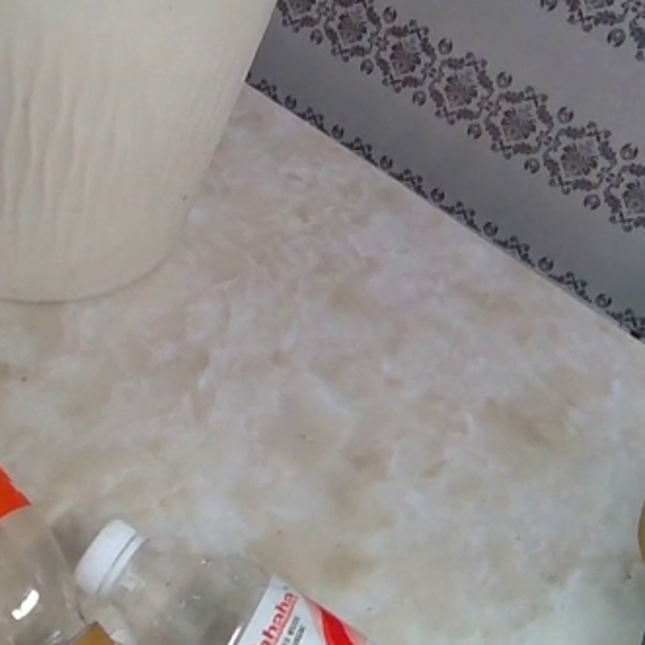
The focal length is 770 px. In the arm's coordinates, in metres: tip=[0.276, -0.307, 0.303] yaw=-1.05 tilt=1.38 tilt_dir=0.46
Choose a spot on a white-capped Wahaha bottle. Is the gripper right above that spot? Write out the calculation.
White-capped Wahaha bottle: pixel (199, 614)
Going straight down, the gripper lands: below the image
Error right in the image ≈ 0.055 m
Error up in the image ≈ 0.112 m
Image right, in the arm's axes = (cos(yaw), sin(yaw)) = (cos(-1.05), sin(-1.05)) = (0.498, -0.867)
Image up, in the arm's axes = (-sin(yaw), cos(yaw)) = (0.867, 0.498)
Move = error right × image right + error up × image up = 0.055 × (0.498, -0.867) + 0.112 × (0.867, 0.498) = (0.124, 0.008) m
Target = tip + move = (0.276, -0.307) + (0.124, 0.008) = (0.400, -0.299) m
Length of the move = √(0.124² + 0.008²) = 0.124 m
Lined up (within 0.02 m)? 0.124 ≥ 0.02, so no
